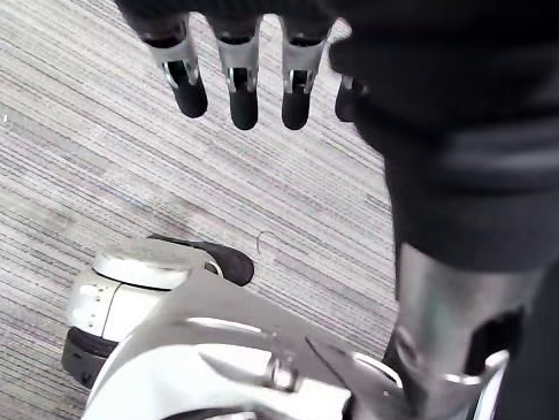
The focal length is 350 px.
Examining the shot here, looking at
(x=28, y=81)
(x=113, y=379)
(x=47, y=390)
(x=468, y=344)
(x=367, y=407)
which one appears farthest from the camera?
(x=28, y=81)

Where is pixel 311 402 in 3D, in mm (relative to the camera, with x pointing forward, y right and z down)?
(104, 9, 57)

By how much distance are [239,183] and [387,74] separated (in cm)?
53.8

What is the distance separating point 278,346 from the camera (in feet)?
0.403

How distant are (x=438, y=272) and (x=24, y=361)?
588 millimetres

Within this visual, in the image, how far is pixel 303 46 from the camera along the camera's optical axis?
141 millimetres

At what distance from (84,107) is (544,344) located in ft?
2.597

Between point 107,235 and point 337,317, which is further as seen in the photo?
point 337,317

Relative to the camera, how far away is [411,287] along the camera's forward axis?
0.081 metres

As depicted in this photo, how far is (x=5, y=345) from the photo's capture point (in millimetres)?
476

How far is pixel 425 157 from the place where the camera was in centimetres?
6.1

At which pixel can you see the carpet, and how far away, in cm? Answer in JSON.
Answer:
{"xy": [18, 151], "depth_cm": 51.5}

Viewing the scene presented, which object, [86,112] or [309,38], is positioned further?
[86,112]

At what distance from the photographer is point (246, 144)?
60.4 centimetres

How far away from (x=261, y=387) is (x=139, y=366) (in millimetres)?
43

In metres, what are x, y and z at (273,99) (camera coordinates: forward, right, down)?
(0.629, -0.011, -0.200)

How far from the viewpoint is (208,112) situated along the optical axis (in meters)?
0.595

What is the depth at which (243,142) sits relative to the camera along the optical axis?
60.3 centimetres
